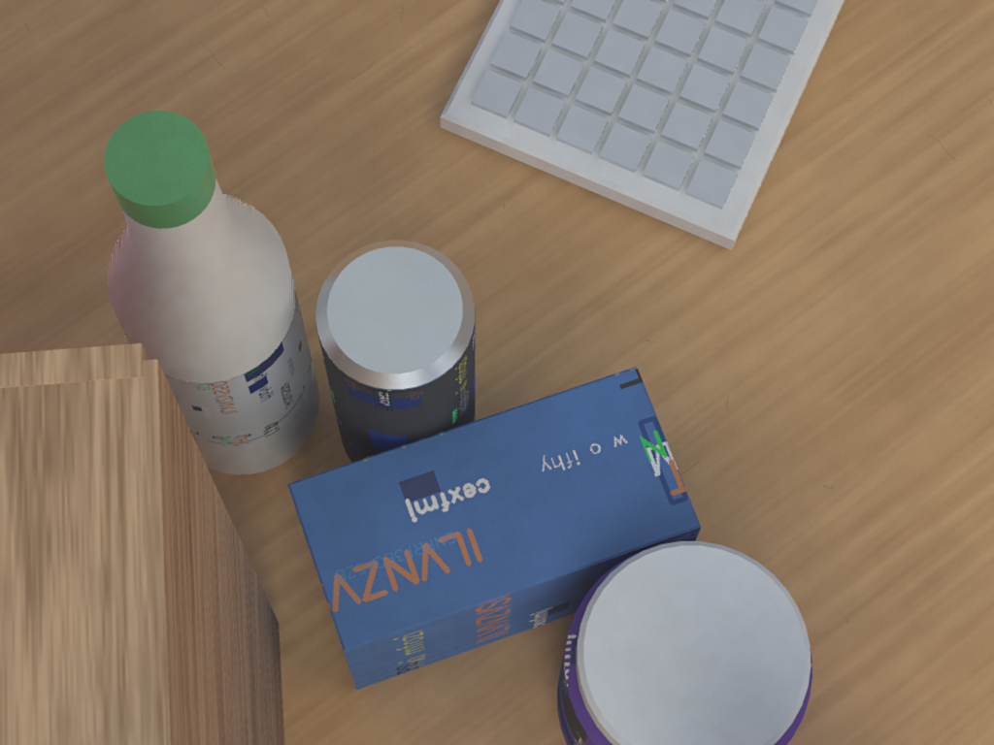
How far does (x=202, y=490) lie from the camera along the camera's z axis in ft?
1.815

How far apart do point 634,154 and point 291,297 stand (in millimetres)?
195

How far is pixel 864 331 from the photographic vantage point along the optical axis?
0.816m

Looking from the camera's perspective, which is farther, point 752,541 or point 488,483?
point 752,541

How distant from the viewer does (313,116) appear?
0.843m

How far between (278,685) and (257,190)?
0.207 metres

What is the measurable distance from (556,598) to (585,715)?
0.062 meters

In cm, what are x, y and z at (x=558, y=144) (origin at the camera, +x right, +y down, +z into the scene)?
(2.5, -9.3, 82.5)

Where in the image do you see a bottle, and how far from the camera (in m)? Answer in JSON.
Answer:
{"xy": [209, 297], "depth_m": 0.641}

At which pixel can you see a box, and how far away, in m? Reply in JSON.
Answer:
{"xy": [490, 524], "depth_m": 0.708}

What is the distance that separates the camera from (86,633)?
0.460 metres

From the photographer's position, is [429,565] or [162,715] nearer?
[162,715]

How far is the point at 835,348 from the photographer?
2.668 feet

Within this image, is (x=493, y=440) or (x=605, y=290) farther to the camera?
(x=605, y=290)

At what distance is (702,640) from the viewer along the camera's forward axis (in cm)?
67.6

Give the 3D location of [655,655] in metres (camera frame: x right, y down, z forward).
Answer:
(0.053, 0.094, 0.674)

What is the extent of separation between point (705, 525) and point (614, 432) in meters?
0.089

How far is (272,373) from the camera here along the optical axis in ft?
2.310

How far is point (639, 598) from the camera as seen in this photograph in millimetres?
680
